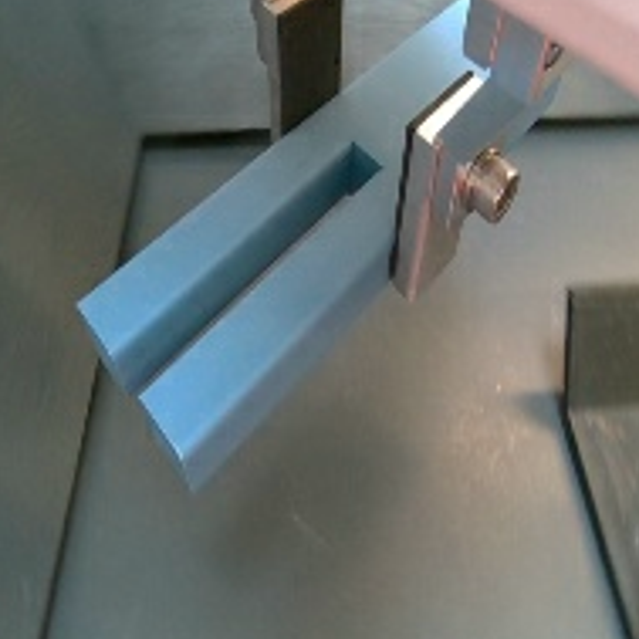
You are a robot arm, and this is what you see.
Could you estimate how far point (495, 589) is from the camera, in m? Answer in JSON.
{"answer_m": 0.198}
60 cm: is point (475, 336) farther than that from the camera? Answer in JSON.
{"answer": false}
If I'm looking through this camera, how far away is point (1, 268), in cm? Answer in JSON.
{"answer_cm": 21.3}
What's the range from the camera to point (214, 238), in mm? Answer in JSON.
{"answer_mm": 132}
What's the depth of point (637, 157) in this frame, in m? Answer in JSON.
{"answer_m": 0.314}
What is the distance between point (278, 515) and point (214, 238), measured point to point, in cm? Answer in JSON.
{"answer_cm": 10.8}
